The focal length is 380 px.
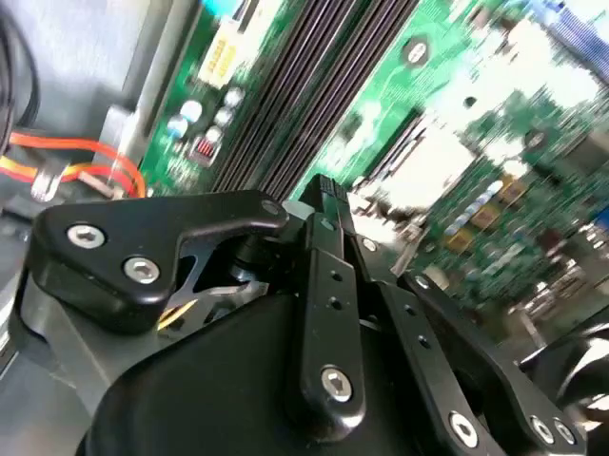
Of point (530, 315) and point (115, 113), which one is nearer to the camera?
point (115, 113)

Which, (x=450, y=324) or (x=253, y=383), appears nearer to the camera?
(x=253, y=383)

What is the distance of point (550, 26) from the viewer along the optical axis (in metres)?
0.149

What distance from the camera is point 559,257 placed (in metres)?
0.218

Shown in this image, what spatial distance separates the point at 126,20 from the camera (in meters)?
0.148

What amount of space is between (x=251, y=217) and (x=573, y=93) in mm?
157

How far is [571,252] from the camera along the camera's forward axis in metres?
0.212

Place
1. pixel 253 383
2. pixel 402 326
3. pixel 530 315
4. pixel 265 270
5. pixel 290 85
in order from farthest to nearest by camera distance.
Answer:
pixel 530 315
pixel 290 85
pixel 265 270
pixel 402 326
pixel 253 383

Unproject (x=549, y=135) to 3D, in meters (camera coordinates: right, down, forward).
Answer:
(0.116, -0.043, 0.176)

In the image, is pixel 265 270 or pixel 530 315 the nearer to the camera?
pixel 265 270

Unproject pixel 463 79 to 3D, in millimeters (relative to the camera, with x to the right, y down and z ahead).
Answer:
(69, -63, 160)

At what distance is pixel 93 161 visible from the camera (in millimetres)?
180

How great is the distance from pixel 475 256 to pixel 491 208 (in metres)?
0.034

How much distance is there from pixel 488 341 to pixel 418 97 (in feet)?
0.351

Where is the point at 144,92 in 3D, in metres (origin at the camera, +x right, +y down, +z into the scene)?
(-0.069, -0.058, 0.161)

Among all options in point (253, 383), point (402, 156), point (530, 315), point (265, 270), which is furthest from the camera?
point (530, 315)

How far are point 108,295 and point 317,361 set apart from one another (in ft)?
0.124

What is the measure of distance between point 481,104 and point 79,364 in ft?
0.573

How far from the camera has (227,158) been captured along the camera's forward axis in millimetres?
174

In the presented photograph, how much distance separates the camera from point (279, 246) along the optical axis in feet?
0.368

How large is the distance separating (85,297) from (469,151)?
0.562 feet

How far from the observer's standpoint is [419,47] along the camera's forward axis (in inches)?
5.98

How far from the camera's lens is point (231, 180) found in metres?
0.181
